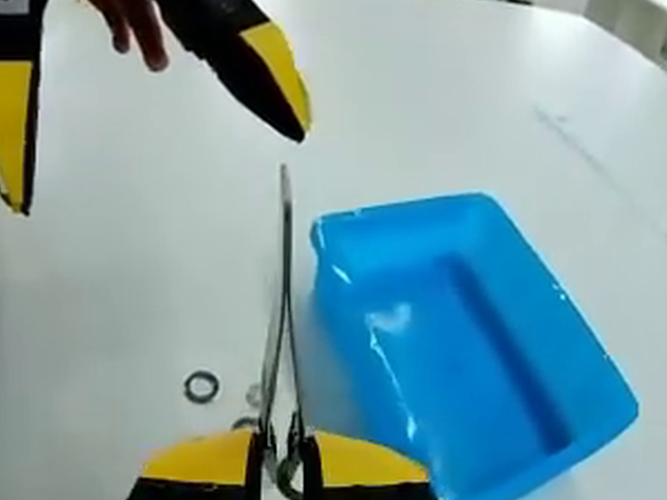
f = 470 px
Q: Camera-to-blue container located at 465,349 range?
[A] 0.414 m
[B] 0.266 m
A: [B]
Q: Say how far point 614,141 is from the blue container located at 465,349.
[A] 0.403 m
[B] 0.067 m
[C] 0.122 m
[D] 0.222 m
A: [A]
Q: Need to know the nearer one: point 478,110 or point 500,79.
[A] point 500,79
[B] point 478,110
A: [B]
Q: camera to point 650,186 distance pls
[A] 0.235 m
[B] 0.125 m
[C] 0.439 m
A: [C]
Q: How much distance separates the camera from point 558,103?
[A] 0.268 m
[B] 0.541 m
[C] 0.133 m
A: [B]
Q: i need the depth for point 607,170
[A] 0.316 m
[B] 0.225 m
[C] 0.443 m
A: [C]
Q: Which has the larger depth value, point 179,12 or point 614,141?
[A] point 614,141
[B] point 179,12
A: [A]
